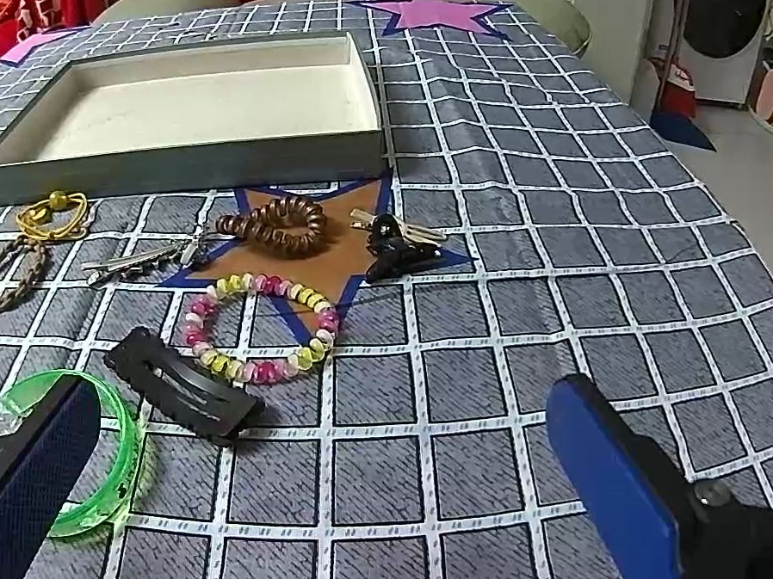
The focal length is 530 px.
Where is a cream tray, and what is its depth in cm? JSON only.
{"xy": [275, 109], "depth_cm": 43.1}
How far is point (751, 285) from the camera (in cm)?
24.0
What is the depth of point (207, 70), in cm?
50.1
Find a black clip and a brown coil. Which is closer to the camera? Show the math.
Black clip: pixel (213, 409), depth ≈ 20.6 cm
Brown coil: pixel (289, 226), depth ≈ 31.1 cm
Depths: 20.6 < 31.1
Closer: black clip
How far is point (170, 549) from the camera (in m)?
0.166
